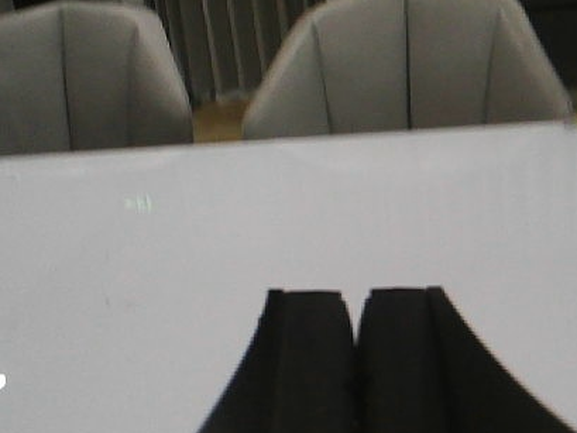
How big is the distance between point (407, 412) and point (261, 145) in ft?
2.731

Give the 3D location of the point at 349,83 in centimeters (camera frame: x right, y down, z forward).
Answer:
(9.1, -20.0, 103.2)

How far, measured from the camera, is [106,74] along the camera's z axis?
120.1cm

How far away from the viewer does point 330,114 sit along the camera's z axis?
104.0 cm

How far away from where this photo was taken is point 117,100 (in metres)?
1.201

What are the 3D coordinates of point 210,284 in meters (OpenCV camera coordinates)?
(-0.065, 0.056, 0.601)

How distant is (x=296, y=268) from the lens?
608 millimetres

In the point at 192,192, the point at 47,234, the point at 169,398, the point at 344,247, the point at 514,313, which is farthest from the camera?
the point at 192,192

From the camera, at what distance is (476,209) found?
66.6 centimetres

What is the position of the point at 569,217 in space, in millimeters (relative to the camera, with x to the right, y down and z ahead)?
(258, 2, 626)

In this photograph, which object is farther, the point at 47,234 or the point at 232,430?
the point at 47,234

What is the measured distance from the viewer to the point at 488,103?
3.166 feet

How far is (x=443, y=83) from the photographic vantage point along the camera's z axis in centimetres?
100.1

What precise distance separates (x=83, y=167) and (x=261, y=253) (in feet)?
1.241

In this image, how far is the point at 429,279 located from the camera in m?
0.562

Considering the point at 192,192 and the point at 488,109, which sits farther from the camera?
the point at 488,109

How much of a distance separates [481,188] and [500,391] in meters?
0.649

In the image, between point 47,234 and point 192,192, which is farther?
point 192,192

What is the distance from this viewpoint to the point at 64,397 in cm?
48.9

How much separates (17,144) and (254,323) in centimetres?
85.8

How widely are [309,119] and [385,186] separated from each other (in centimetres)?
31.4

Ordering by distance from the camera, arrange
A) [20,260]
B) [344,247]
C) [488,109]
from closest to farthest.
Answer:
[344,247]
[20,260]
[488,109]

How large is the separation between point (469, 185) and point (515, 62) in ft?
0.986
